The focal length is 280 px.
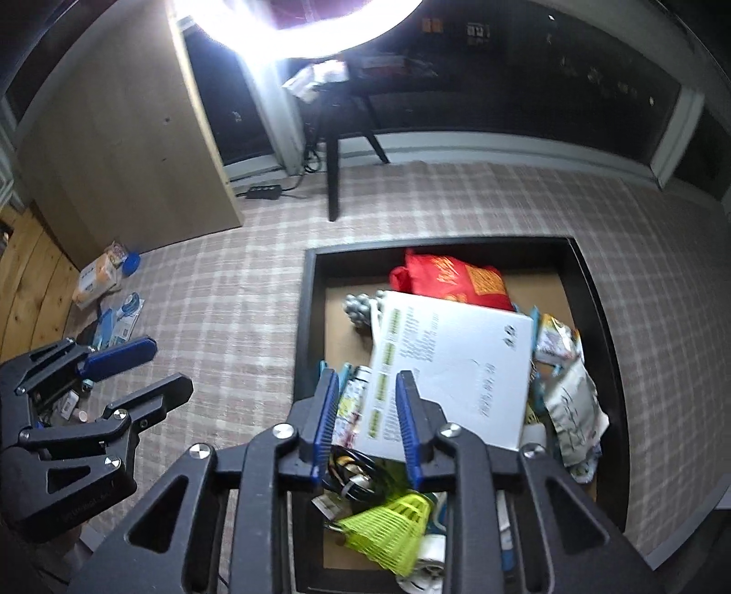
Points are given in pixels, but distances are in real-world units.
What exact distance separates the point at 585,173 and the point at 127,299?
33.84 inches

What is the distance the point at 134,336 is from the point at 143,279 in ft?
0.367

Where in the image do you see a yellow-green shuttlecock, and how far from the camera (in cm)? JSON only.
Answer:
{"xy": [389, 525], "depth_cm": 13.7}

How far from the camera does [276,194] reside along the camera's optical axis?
16.10 inches

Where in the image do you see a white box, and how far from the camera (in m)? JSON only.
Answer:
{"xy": [452, 366], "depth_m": 0.184}

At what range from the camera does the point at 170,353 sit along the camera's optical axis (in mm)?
311

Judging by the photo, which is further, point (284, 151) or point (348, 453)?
point (284, 151)

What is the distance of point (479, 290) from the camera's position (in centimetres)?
23.7

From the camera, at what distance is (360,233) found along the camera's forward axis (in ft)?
1.170

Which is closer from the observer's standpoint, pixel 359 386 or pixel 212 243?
pixel 359 386

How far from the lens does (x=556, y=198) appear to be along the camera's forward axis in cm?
35.3

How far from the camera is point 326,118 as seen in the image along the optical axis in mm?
291

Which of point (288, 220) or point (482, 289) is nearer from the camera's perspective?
point (482, 289)

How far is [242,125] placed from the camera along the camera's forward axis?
0.390 m

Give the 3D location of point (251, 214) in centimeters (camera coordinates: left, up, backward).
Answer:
(18.1, 14.1, -40.7)

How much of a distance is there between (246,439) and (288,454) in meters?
0.233

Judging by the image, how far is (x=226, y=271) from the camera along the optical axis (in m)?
0.360

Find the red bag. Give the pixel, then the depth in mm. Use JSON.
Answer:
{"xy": [452, 279], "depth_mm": 248}

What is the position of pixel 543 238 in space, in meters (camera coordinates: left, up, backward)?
(-0.206, 0.075, -0.271)

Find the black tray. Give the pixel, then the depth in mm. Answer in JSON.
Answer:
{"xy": [303, 320], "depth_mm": 257}

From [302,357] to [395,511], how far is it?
150mm
